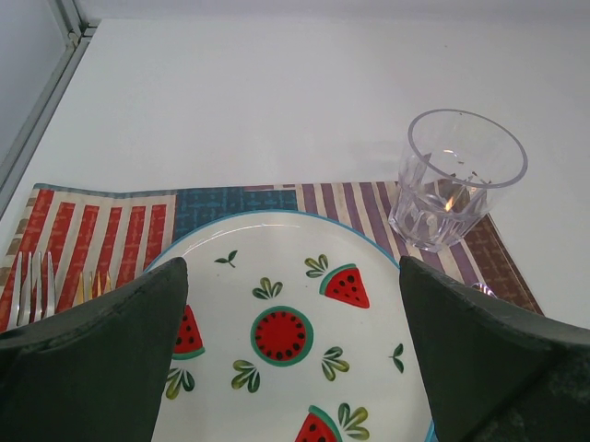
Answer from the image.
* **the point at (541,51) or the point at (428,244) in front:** point at (428,244)
